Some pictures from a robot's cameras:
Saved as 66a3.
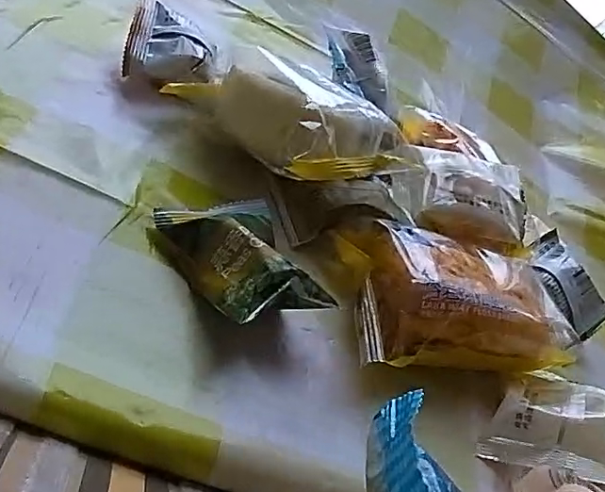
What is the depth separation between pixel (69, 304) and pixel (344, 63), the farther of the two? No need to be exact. 6 inches
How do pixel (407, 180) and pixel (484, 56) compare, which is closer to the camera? pixel (407, 180)
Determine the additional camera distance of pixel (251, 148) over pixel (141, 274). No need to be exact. 2 inches
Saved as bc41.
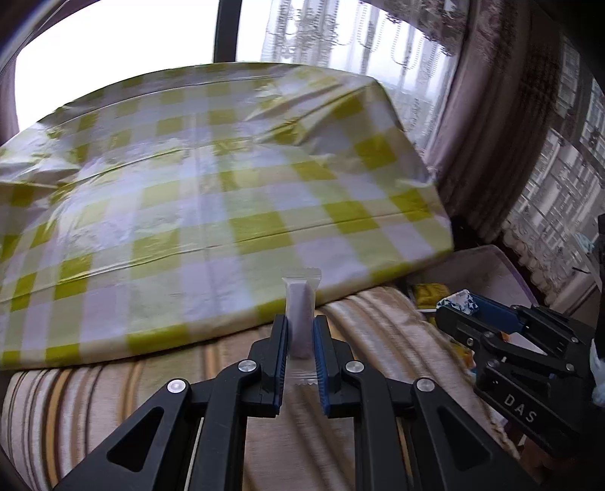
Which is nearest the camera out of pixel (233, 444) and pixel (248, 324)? pixel (233, 444)
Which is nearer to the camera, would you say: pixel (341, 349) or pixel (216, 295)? pixel (341, 349)
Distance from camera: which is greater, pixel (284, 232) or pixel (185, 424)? pixel (284, 232)
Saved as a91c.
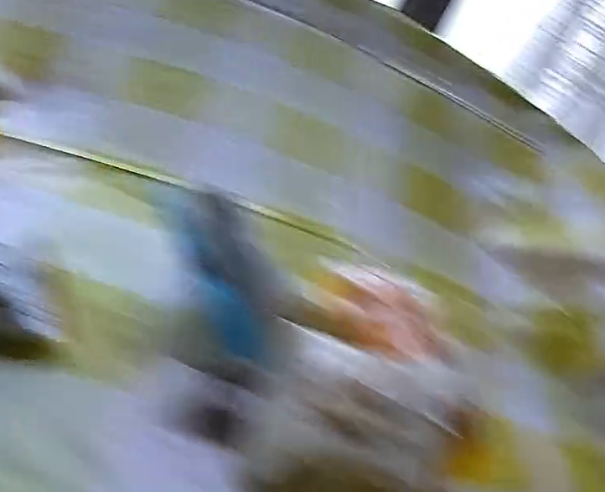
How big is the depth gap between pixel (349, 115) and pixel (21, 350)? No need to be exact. 10 inches
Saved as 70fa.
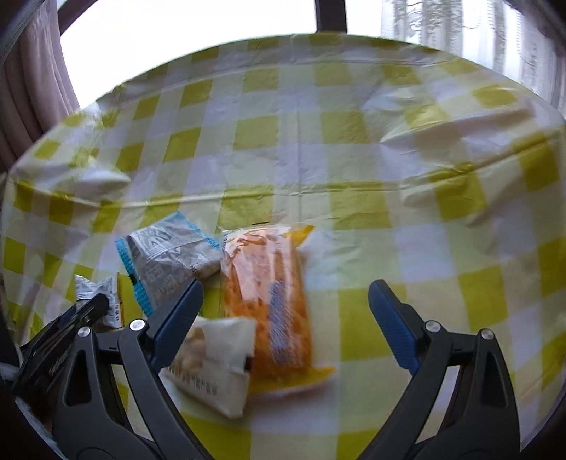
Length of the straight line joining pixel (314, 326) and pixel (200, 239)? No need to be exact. 5 inches
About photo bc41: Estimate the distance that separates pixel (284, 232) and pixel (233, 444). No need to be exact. 8 inches
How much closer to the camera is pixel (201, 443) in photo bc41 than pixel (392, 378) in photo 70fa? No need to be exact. 3 inches
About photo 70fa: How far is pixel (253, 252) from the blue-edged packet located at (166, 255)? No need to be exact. 3 inches
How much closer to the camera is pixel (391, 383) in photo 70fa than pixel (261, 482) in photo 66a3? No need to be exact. 3 inches
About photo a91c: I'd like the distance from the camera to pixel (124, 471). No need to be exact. 6 inches
